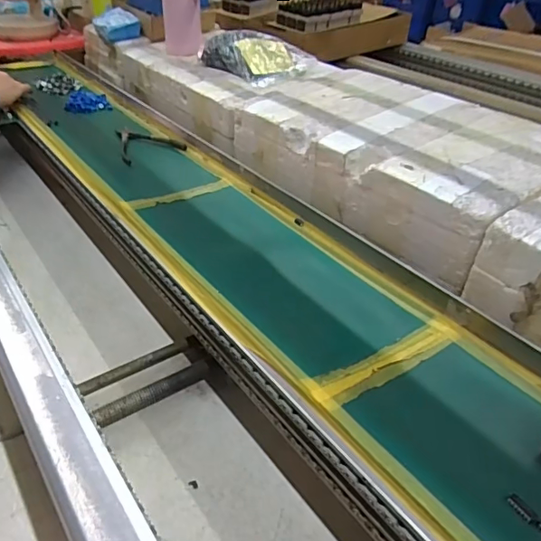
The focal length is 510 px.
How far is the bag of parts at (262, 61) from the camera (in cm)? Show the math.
Endpoints: (209, 37), (305, 73)
Actual size ≈ 20.5 cm
Size in pixels = sqrt((305 - 209)^2 + (73 - 37)^2) = 103 px
Depth = focal length * actual size / size in pixels = 510 * 20.5 / 103 = 101.5 cm
